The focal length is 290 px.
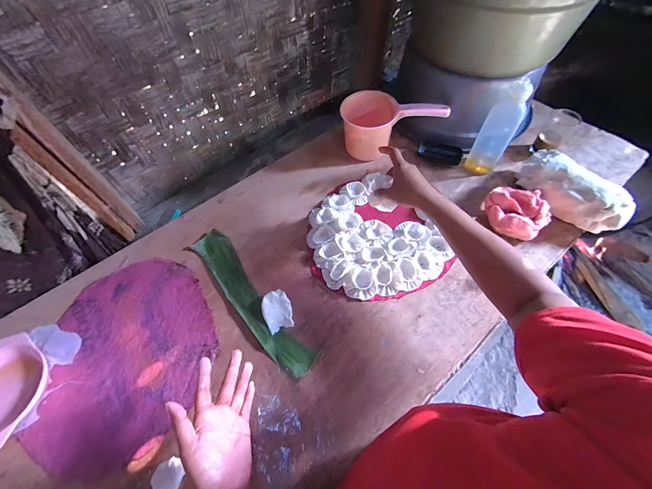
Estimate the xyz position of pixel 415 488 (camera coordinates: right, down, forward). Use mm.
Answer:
(82, 222, 263)

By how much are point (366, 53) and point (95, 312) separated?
100.1 cm

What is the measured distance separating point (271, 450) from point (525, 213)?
0.656m

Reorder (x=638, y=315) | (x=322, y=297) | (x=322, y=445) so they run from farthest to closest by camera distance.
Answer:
(x=638, y=315), (x=322, y=297), (x=322, y=445)

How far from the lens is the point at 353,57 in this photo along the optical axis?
0.940 metres

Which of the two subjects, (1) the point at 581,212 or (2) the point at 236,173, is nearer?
(1) the point at 581,212

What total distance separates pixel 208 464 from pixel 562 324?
15.83 inches

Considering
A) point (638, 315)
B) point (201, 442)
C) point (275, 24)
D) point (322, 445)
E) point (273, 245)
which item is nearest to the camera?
point (201, 442)

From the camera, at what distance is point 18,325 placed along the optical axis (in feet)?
1.811

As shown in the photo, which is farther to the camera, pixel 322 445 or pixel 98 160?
pixel 98 160

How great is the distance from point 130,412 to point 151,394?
3.7 cm

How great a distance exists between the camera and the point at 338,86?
99.6 centimetres

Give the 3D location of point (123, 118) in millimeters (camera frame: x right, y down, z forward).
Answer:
(-457, -285, 653)

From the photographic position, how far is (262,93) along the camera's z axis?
83.0cm

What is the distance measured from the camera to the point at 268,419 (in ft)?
1.552

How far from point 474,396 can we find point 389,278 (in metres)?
1.103

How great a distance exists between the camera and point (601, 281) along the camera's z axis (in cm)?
146.9

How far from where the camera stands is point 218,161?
885 mm

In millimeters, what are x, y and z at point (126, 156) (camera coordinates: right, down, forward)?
(-490, -216, 707)

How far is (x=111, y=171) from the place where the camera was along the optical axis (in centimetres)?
70.6

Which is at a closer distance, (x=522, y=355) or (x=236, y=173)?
(x=522, y=355)

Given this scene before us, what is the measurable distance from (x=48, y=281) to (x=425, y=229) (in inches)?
32.55

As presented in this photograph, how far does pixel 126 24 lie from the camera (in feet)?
1.801
